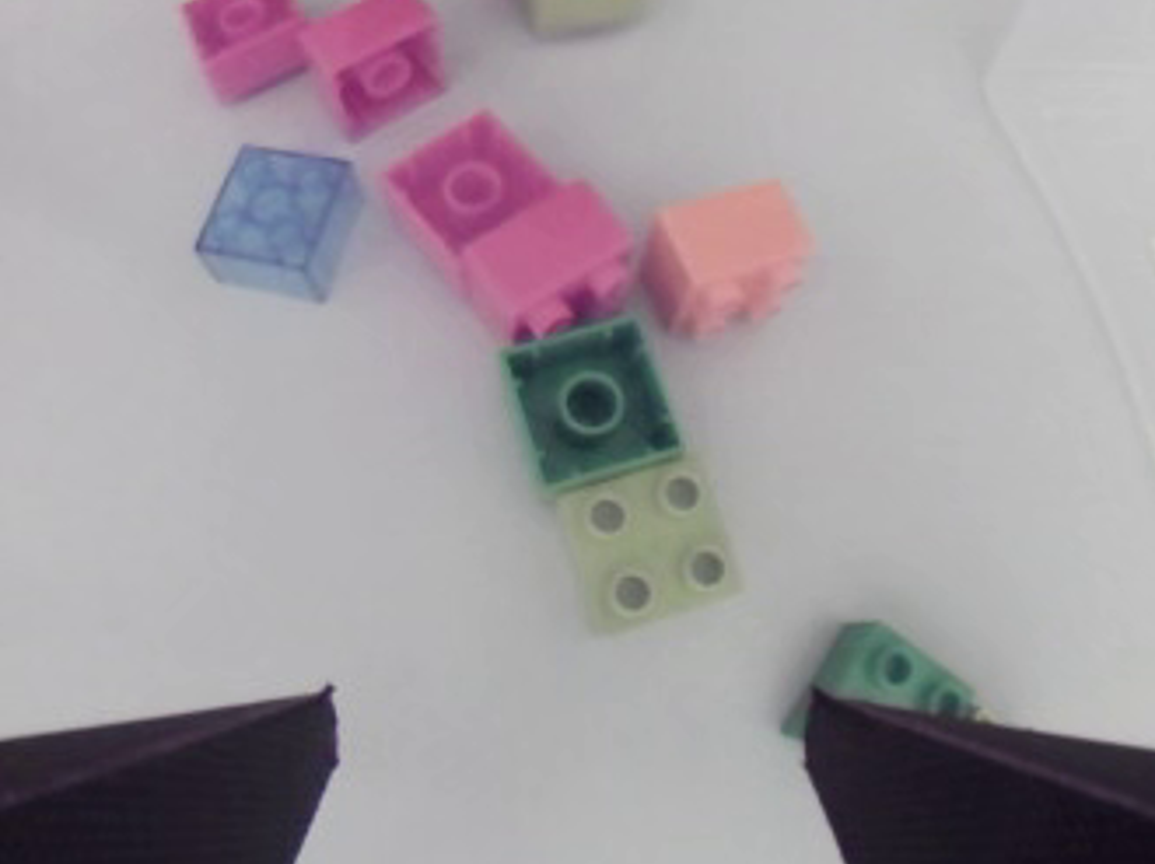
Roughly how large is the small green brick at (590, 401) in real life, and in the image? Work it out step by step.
True span: about 3.1 cm
Opposite edges: (569, 332), (613, 472)
Span in pixels = sqrt((613 - 569)^2 + (472 - 332)^2) = 147 px
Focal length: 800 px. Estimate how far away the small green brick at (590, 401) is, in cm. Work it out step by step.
Distance = focal length * true span / span in pixels = 800 * 3.1 / 147 = 16.9 cm
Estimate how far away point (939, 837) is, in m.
0.071
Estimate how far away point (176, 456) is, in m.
0.177
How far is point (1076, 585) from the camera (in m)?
0.189
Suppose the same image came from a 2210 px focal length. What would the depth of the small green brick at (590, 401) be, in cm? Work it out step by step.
Distance = focal length * true span / span in pixels = 2210 * 3.1 / 147 = 46.6 cm
